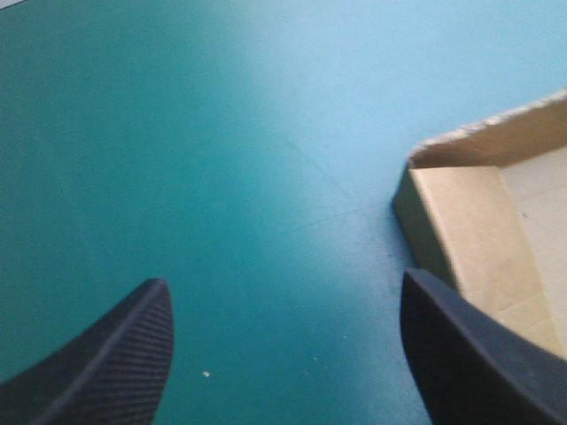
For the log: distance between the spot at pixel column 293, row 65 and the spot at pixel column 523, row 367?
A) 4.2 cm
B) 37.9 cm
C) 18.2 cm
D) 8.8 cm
B) 37.9 cm
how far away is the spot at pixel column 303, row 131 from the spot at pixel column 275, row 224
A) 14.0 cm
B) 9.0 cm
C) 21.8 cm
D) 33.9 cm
B) 9.0 cm
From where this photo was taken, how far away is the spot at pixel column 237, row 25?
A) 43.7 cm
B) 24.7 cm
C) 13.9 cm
A) 43.7 cm
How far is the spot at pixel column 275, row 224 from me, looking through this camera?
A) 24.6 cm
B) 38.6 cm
B) 38.6 cm
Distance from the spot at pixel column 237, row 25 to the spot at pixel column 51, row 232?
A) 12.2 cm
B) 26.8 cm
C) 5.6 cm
B) 26.8 cm
